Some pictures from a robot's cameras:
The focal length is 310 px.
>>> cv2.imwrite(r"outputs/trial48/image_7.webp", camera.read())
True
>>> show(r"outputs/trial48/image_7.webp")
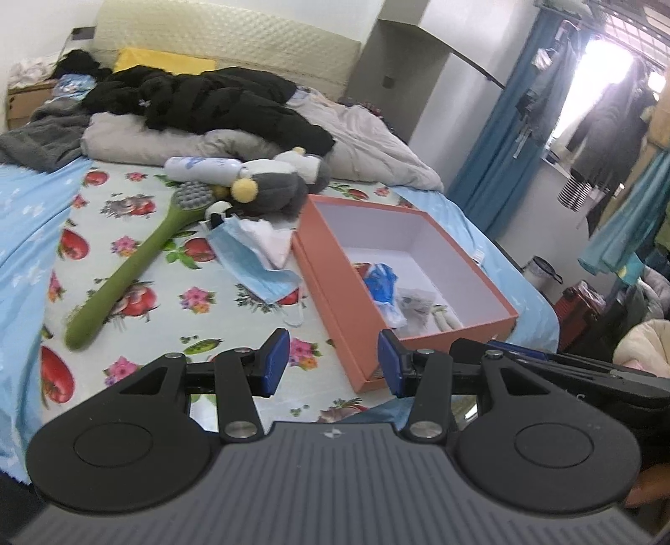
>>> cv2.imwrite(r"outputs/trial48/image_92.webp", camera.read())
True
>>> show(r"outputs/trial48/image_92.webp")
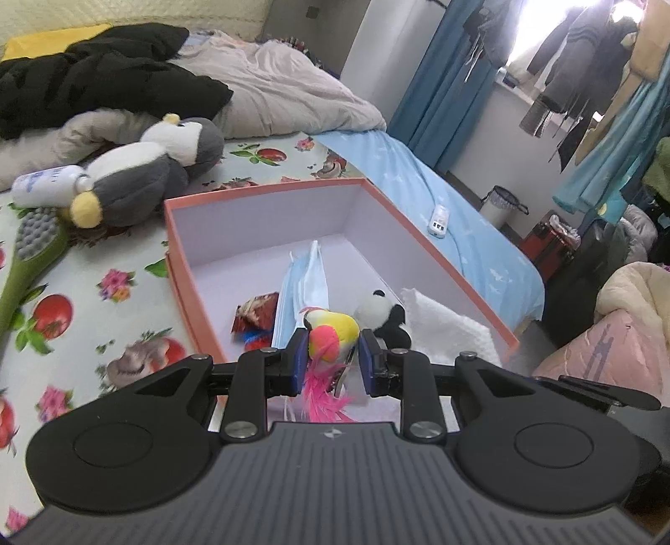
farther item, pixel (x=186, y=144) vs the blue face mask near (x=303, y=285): pixel (x=186, y=144)
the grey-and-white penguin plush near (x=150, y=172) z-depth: 380 millimeters
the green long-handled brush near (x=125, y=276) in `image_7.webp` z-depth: 402 millimeters
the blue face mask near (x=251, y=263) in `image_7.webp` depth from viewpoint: 535 millimeters
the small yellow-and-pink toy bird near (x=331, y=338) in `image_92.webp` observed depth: 152 millimeters
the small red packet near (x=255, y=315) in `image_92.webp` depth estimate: 342 millimeters
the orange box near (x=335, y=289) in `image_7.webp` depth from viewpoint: 482 millimeters
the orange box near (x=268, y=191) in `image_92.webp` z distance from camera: 403 millimeters
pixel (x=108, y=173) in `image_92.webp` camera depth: 338 millimeters
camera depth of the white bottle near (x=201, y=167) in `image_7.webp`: 610 millimeters
